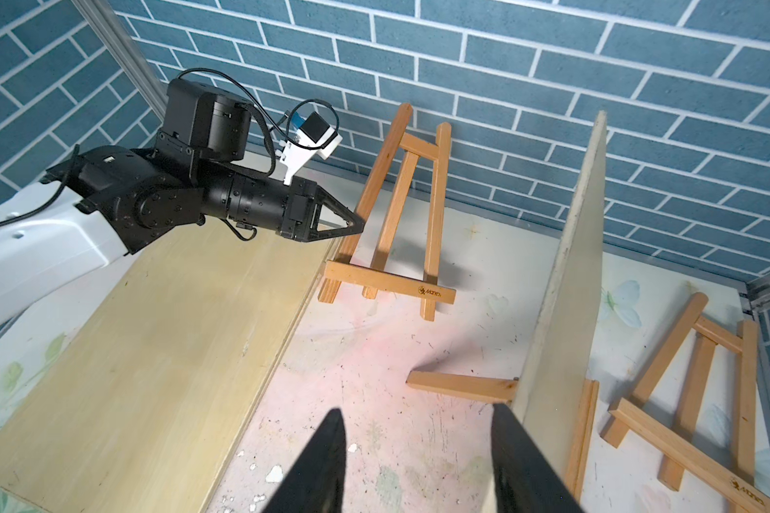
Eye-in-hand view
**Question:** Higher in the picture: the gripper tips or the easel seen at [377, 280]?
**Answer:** the easel seen at [377, 280]

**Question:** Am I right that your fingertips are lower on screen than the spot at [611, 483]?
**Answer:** no

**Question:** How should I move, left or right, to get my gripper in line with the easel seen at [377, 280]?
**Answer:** left

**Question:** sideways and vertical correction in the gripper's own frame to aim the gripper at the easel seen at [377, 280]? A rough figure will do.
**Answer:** left: 42 millimeters, down: 144 millimeters

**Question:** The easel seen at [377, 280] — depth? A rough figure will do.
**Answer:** 405 millimeters

